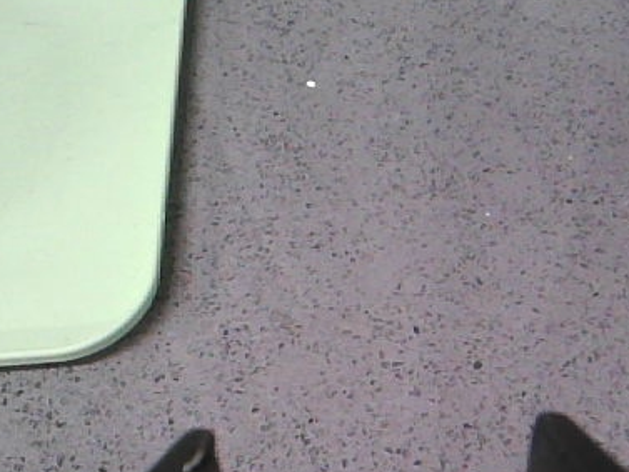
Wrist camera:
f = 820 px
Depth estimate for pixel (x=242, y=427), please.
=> 11.6 inches
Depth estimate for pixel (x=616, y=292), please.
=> 12.3 inches
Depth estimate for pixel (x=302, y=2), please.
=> 17.1 inches
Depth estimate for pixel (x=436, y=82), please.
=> 15.4 inches
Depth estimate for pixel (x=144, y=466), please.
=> 11.4 inches
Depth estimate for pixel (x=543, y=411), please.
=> 11.3 inches
